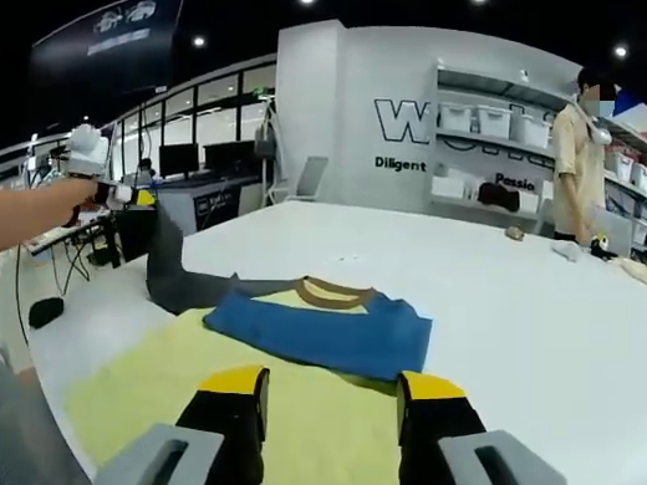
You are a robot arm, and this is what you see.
Guess how far the surface at column 534, row 322 is from the lens.
=> 32.6 cm
Which is further into the scene, the surface at column 219, row 193 or the surface at column 162, row 415?
=> the surface at column 219, row 193
Looking from the camera, how much further away is the surface at column 245, row 154 than the surface at column 385, row 299?
=> 293.9 cm
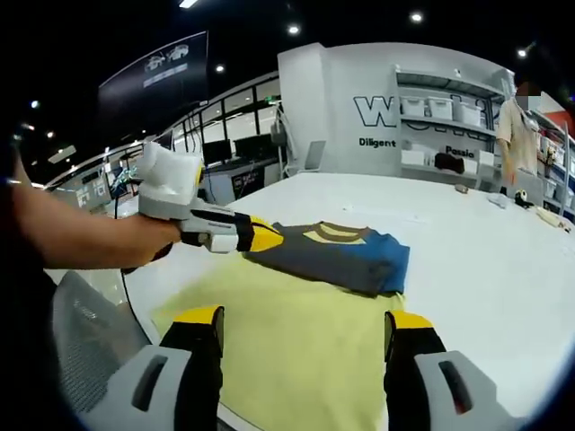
Guess how far the surface at column 358, row 242 is from the lens.
=> 39.2 cm
Which is further into the scene, the surface at column 423, row 189 or the surface at column 423, row 85?
=> the surface at column 423, row 85
Looking from the camera, how much further away is the surface at column 339, row 93 than the surface at column 343, row 191?
=> 143.2 cm
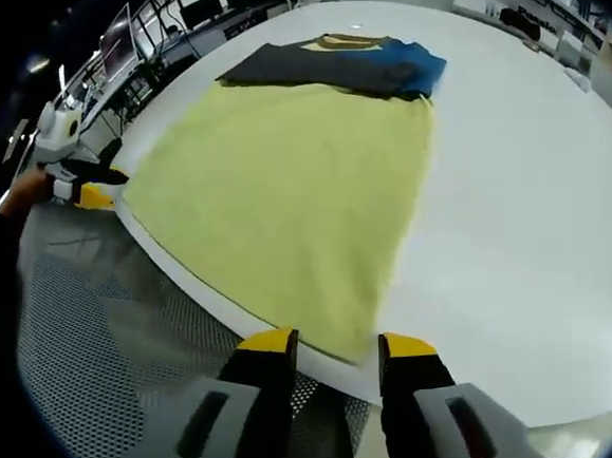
Guess how far the surface at column 252, row 88 is from the lens.
=> 26.4 cm
Which is further into the scene, the surface at column 356, row 355 or the surface at column 209, row 125?
=> the surface at column 209, row 125
Looking from the camera, how much further away is the surface at column 307, row 243 than the surface at column 416, row 291?
=> 3.0 cm
